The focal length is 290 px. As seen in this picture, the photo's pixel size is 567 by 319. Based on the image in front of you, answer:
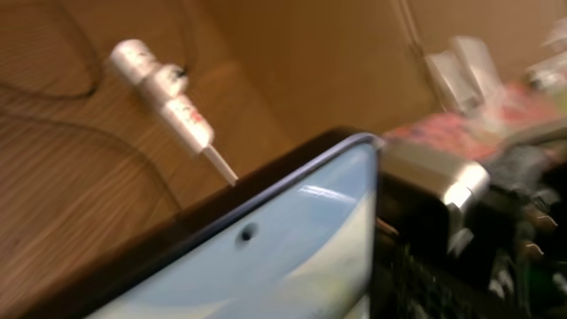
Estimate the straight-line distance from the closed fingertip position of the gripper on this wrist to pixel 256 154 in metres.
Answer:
0.63

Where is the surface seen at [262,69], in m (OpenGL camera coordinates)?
(-0.063, 0.262, -0.834)

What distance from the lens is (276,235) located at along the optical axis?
2.48 inches

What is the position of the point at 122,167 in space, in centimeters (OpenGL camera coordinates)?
(-21.8, -0.9, -38.7)

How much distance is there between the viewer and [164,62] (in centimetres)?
53.9

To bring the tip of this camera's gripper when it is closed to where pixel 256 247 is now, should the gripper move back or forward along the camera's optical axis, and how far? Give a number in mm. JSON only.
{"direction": "back", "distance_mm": 34}

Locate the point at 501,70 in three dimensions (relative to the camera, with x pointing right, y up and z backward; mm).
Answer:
(573, 236, -749)

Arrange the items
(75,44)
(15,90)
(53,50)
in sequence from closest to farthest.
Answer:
(15,90), (53,50), (75,44)

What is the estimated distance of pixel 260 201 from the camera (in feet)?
0.19

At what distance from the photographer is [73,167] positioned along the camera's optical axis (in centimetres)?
33.2

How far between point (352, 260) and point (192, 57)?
0.64m

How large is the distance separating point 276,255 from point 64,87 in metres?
0.41

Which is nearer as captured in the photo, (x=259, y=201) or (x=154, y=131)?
(x=259, y=201)

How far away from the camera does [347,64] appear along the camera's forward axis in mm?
793

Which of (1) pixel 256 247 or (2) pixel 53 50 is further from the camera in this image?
(2) pixel 53 50

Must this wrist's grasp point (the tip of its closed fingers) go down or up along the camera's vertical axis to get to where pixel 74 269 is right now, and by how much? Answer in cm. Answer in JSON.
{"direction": "down", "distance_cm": 8.1}

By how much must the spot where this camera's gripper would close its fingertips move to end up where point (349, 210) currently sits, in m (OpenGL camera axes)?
(0.018, 0.021, 0.022)

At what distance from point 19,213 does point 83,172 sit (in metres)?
0.08

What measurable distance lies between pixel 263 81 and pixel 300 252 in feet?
2.72

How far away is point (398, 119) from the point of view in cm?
86.9

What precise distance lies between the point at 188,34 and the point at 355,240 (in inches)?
27.10

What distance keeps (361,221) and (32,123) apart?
0.38m

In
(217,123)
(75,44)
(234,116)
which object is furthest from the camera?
(234,116)

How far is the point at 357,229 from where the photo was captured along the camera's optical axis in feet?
0.26

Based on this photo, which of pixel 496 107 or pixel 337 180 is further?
pixel 496 107

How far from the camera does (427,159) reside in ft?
0.41

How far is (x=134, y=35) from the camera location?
0.49 m
